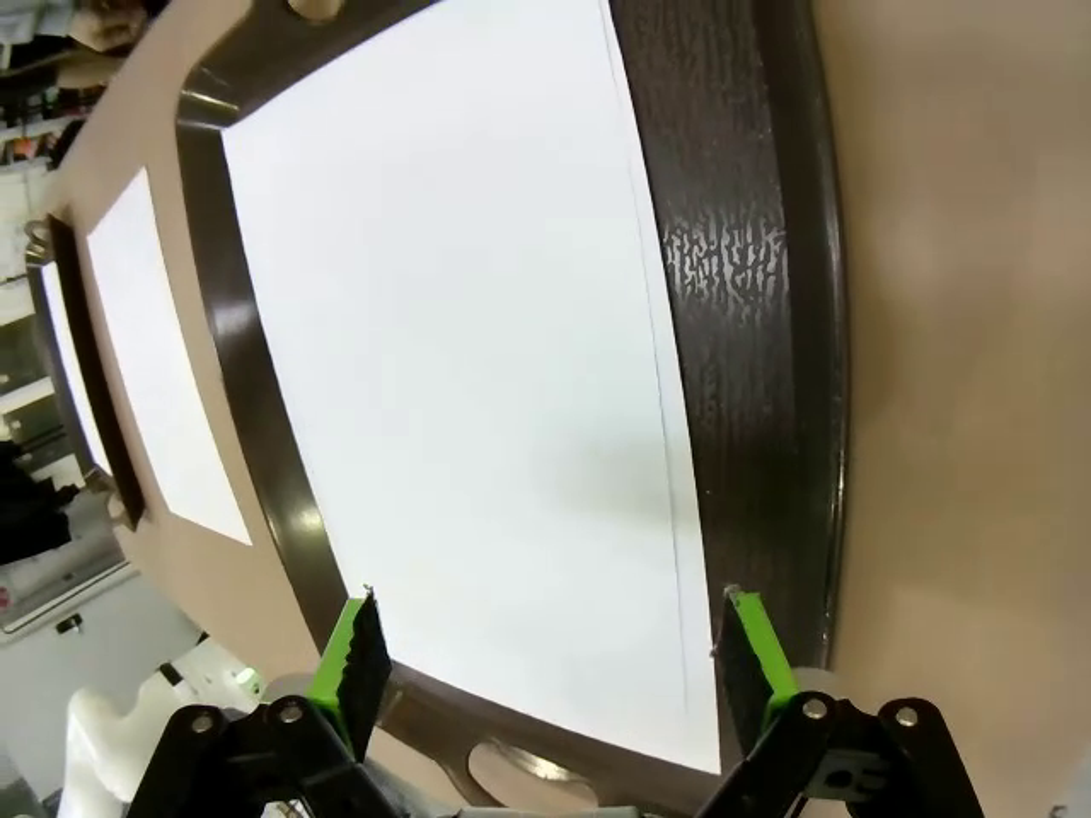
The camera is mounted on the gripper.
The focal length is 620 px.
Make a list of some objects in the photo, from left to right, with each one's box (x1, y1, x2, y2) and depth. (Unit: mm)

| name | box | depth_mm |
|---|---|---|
| dark brown tray | [27, 216, 147, 528] | 487 |
| white paper sheet | [41, 262, 113, 475] | 656 |
| white paper sheet | [89, 169, 251, 545] | 407 |
| dark brown tray | [177, 0, 847, 813] | 130 |
| white paper sheet | [225, 0, 719, 772] | 195 |

